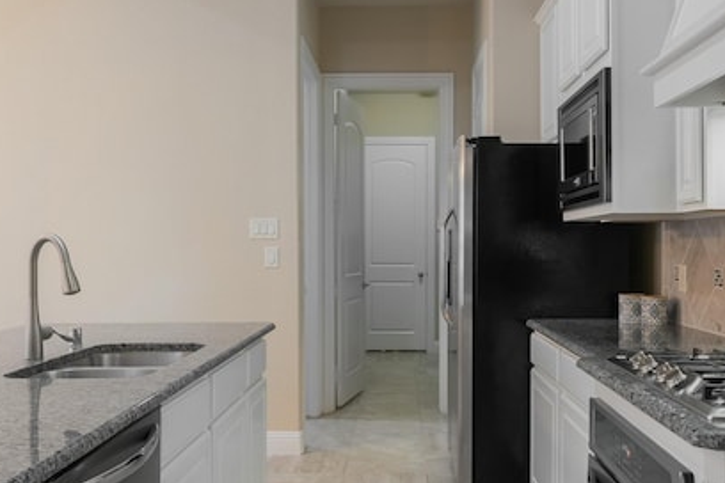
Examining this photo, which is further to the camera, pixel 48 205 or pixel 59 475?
pixel 48 205

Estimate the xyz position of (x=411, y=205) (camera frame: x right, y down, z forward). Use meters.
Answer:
(0.52, -0.38, 7.84)

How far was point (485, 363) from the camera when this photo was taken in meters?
3.22

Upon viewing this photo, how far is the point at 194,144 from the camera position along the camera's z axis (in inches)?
161

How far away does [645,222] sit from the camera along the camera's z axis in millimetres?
3209

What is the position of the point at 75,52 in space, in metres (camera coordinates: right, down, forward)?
(-1.55, -1.03, 4.13)

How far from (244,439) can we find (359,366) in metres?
3.10

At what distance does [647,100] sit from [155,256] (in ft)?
8.92

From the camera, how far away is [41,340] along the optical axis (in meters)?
2.12

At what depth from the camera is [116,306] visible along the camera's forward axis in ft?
13.6

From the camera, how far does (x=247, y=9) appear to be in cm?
407

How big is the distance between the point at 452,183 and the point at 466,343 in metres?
0.81

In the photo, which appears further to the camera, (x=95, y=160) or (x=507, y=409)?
(x=95, y=160)

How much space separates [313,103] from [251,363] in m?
2.50

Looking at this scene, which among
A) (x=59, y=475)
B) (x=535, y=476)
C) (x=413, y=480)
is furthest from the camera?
(x=413, y=480)

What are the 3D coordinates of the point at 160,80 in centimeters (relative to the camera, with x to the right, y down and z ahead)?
(-109, -87, 411)

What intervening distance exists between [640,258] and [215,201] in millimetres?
2208

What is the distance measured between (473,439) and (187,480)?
5.37ft

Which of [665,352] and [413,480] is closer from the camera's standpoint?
[665,352]

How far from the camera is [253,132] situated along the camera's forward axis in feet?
13.3

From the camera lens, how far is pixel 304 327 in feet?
14.9

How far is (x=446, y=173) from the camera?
421 centimetres

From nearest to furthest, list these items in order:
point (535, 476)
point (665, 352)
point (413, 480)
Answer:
point (665, 352)
point (535, 476)
point (413, 480)
